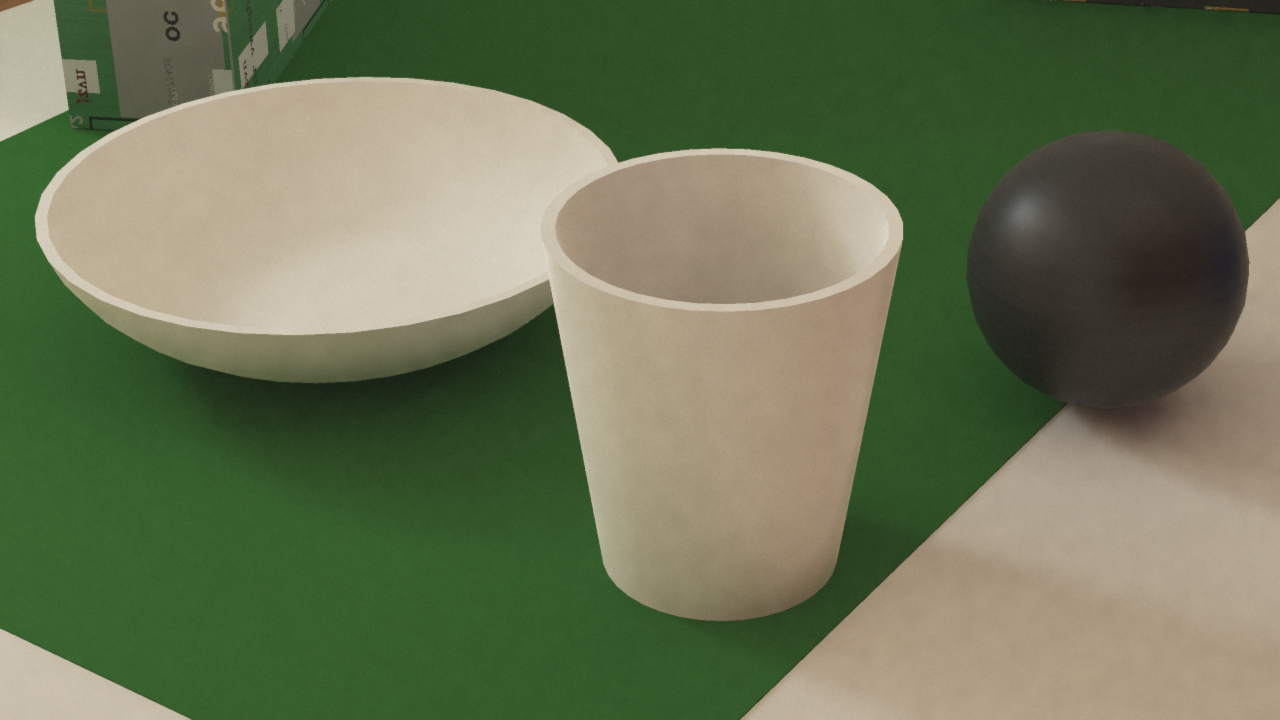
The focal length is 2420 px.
What is the distance between the camera and the cup at (721,388)?
A. 477 millimetres
B. 156 millimetres
C. 227 millimetres
D. 329 millimetres
A.
How much distance separates the camera from the ball at (1107,269)?
A. 549 millimetres
B. 258 millimetres
A.
Please identify which of the spot at (466,173) and the spot at (369,57) is nearest the camera.
A. the spot at (369,57)
B. the spot at (466,173)
B.
What's the distance to the bowl at (318,225) from the camera position?
A. 1268 millimetres
B. 2396 millimetres
C. 671 millimetres
D. 4528 millimetres
C.
Report the point-to-point distance between the ball at (1107,269) and the cup at (721,388).
A. 294 millimetres
B. 186 millimetres
C. 118 millimetres
C.
Which is more close to camera, the spot at (568,421) or the spot at (806,488)?
A. the spot at (568,421)
B. the spot at (806,488)
B.
